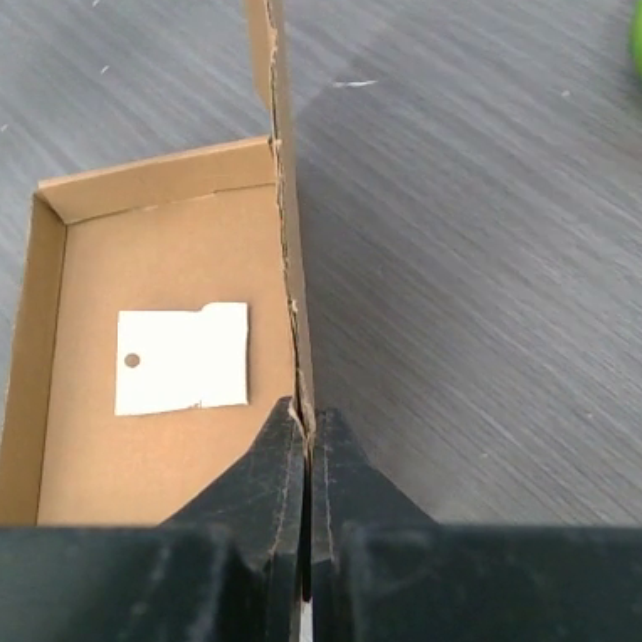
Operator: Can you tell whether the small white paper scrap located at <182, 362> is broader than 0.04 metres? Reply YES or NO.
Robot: YES
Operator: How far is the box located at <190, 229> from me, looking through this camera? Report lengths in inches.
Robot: The box located at <190, 229> sits about 13.9 inches away.
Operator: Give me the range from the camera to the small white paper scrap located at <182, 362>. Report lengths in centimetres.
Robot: That's 32.6 centimetres.
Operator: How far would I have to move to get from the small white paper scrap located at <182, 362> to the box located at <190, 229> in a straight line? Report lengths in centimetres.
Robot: My estimate is 7.5 centimetres.
